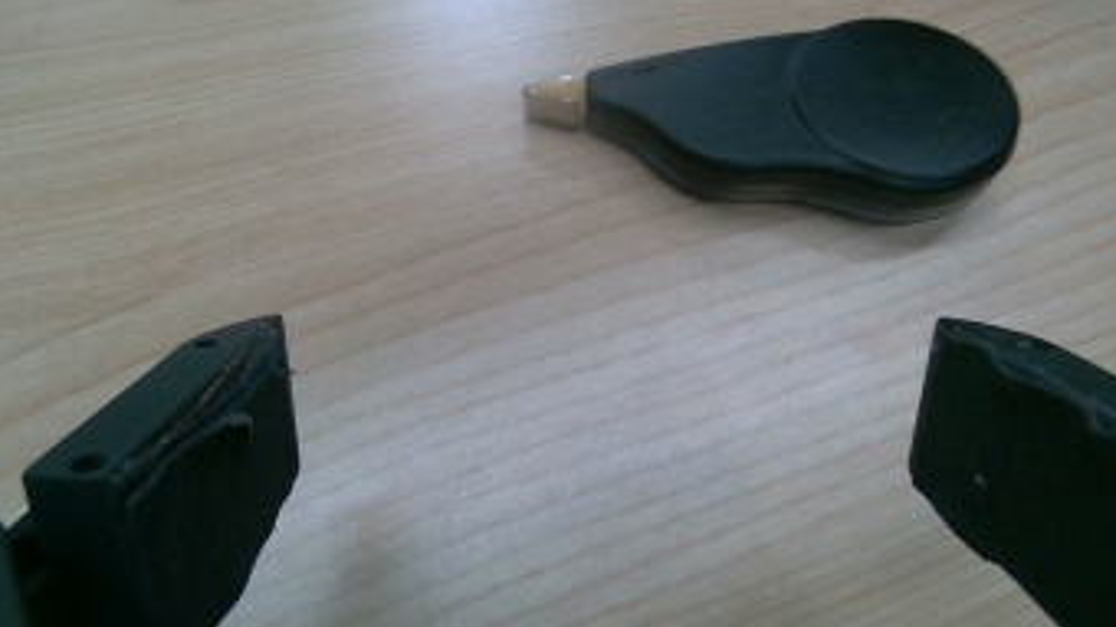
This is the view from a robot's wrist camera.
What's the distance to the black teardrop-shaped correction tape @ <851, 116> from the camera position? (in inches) The estimated depth of the black teardrop-shaped correction tape @ <851, 116> from the camera is 5.8 inches.
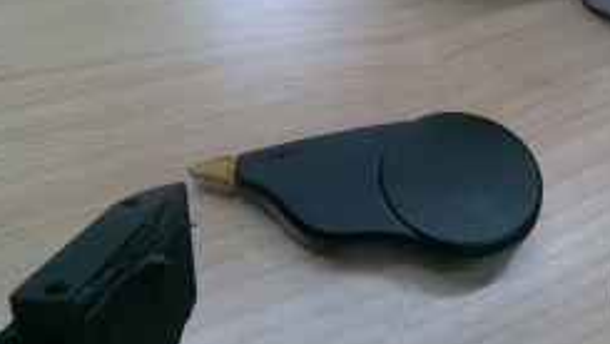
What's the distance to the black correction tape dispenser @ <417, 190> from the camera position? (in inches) The estimated depth of the black correction tape dispenser @ <417, 190> from the camera is 6.1 inches.
